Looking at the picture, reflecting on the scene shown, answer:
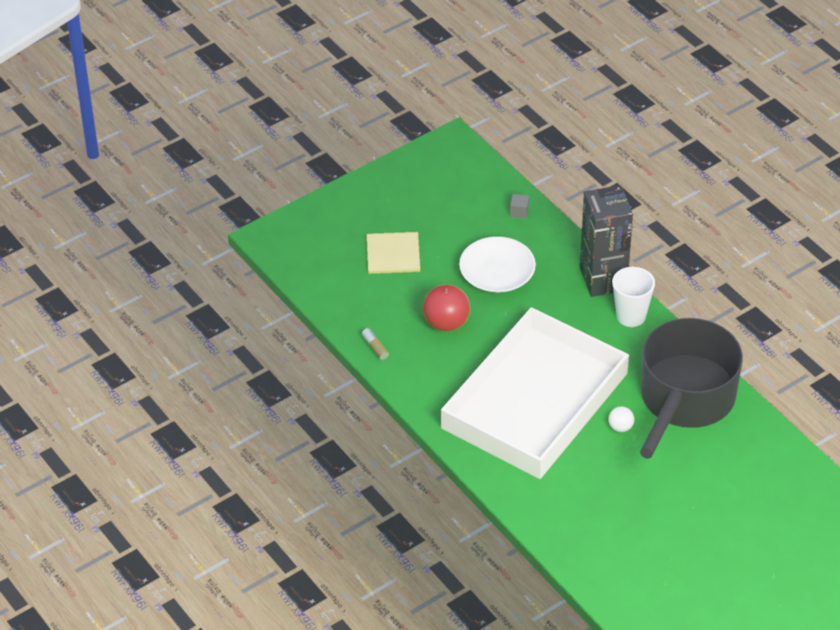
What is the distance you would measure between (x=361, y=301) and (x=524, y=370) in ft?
1.09

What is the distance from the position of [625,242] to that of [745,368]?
1.01m

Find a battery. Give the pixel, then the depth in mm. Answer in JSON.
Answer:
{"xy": [375, 344], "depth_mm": 4336}

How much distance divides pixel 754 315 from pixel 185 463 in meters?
1.27

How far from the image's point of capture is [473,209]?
4.58 metres

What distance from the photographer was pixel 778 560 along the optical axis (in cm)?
403.4

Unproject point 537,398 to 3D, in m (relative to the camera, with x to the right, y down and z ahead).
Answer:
(0.203, 0.143, 4.268)

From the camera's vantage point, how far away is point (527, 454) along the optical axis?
4128mm

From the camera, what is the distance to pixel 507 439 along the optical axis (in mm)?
4207

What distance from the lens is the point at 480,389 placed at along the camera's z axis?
4.28 m

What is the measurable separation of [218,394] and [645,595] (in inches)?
59.06

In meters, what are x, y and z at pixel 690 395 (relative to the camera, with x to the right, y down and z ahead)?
(0.453, 0.135, 4.160)

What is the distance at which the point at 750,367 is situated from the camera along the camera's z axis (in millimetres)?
5273

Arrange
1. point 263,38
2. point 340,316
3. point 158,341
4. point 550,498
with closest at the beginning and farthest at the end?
point 550,498 < point 340,316 < point 158,341 < point 263,38

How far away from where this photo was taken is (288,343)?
533.0 centimetres

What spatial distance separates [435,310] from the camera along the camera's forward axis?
14.201ft

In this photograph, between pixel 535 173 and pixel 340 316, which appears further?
pixel 535 173

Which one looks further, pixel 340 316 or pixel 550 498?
pixel 340 316

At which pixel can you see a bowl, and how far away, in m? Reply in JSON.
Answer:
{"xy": [497, 264], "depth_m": 4.482}
